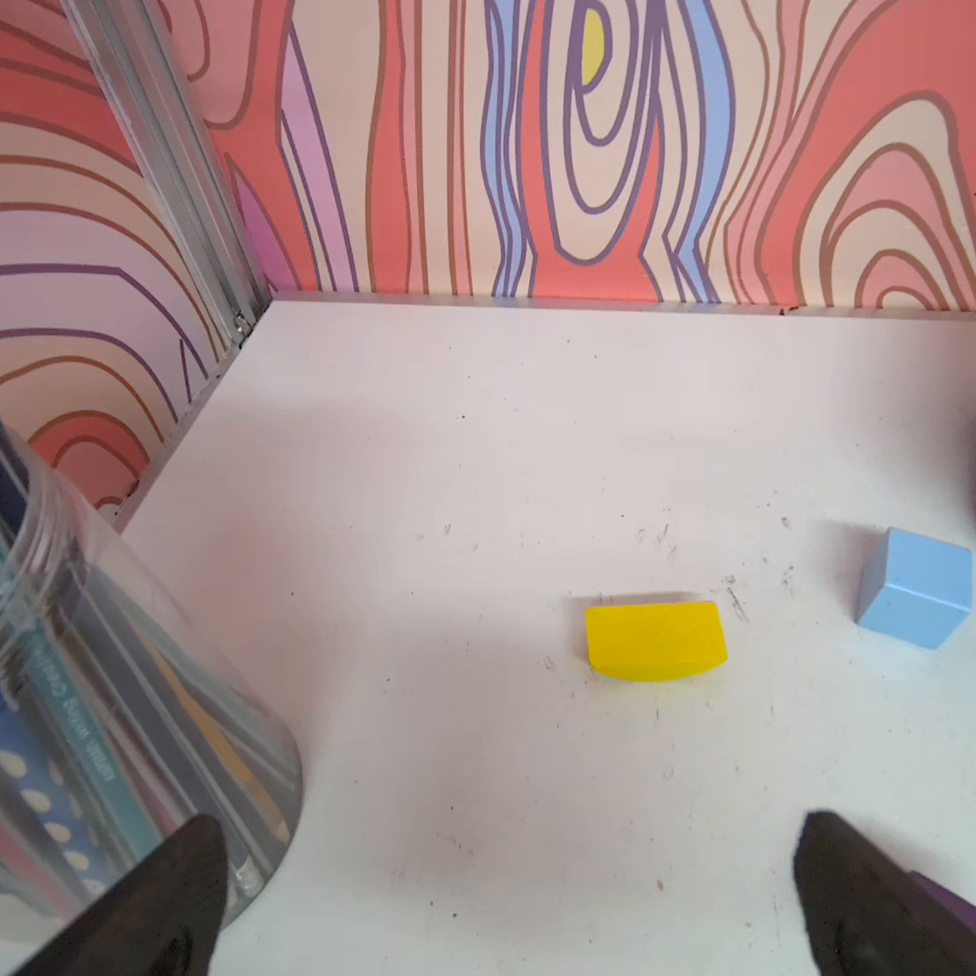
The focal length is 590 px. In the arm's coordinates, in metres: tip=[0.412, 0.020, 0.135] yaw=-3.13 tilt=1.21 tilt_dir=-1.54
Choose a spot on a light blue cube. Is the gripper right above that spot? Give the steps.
Light blue cube: at (919, 571)
Going straight down, the gripper lands at: (526, 966)
Offset right in the image ≈ 0.153 m
Offset up in the image ≈ 0.111 m
Image right, in the arm's axes = (cos(yaw), sin(yaw)) = (cos(-3.13), sin(-3.13)) = (-1.000, -0.012)
Image up, in the arm's axes = (-sin(yaw), cos(yaw)) = (0.012, -1.000)
Move = offset right × image right + offset up × image up = 0.153 × (-1.000, -0.012) + 0.111 × (0.012, -1.000) = (-0.152, -0.113) m
Goal = tip + move = (0.412, 0.020) + (-0.152, -0.113) = (0.260, -0.093) m
Distance to move = √((-0.152)² + (-0.113)²) = 0.189 m
Lined up (within 0.02 m)? 0.189 ≥ 0.02, so no
